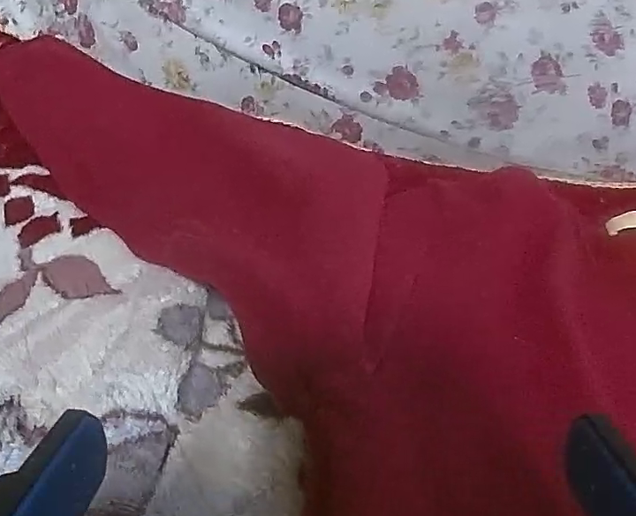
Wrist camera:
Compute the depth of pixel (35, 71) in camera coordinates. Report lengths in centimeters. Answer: 35.5 centimeters
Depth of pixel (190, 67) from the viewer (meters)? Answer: 0.401 meters
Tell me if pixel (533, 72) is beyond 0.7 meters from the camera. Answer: no
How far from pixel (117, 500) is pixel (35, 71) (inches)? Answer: 12.8 inches
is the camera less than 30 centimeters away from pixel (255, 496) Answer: yes
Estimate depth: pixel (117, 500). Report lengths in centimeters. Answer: 17.0 centimeters
